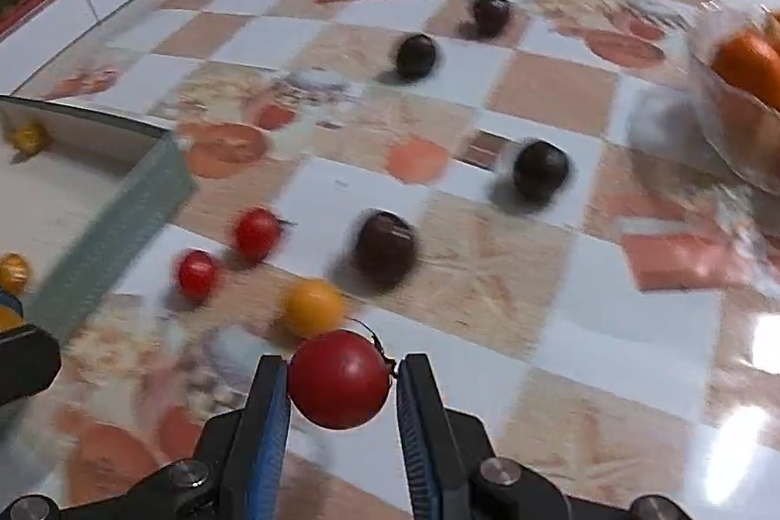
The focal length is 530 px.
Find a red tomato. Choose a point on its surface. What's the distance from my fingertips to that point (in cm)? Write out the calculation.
Where the fingertips would meet: at (344, 386), depth ≈ 12.9 cm
Red tomato: at (339, 380), depth ≈ 11.0 cm
Ahead = object depth - fingertip depth = 11.0 - 12.9 = -1.9 cm
Right of the fingertips ≈ -0.1 cm
Down from the fingertips ≈ -0.7 cm
Straight-line distance = √(ahead² + right² + down²) = √((-1.9)² + (-0.1)² + (-0.7)²) = 2.0 cm
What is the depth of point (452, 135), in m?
0.250
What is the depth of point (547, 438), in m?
0.153
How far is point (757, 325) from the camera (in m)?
0.155
